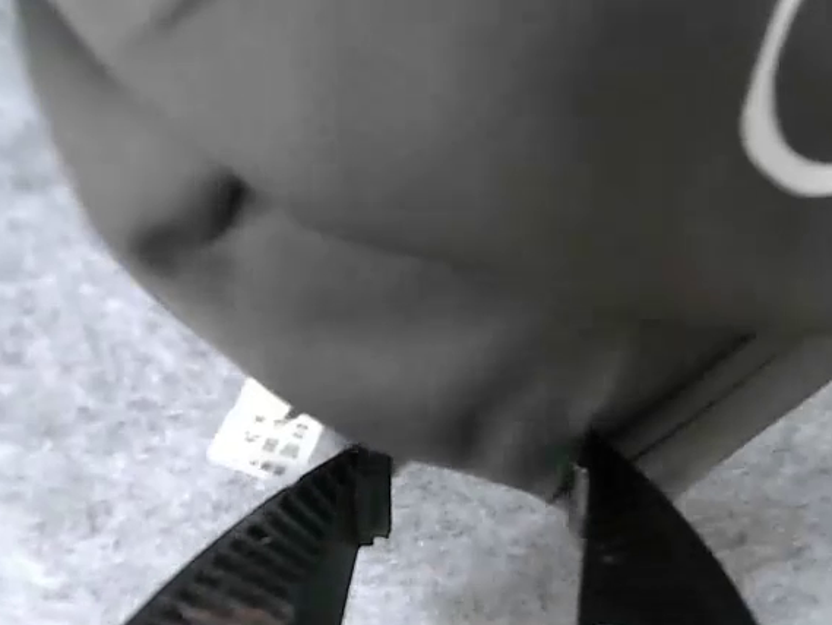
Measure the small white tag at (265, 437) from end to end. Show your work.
Real size ≈ 1.7 cm
Edges: (226, 417), (307, 460)
Apparent size = sqrt((307 - 226)^2 + (460 - 417)^2) = 92 px
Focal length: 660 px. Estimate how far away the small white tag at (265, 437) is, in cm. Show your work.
Depth = focal length * real size / apparent size = 660 * 1.7 / 92 = 12.2 cm
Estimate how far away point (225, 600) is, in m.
0.086
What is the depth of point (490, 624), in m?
0.156
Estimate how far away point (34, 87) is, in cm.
8.2
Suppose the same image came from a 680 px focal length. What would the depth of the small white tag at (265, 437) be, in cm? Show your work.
Depth = focal length * real size / apparent size = 680 * 1.7 / 92 = 12.6 cm
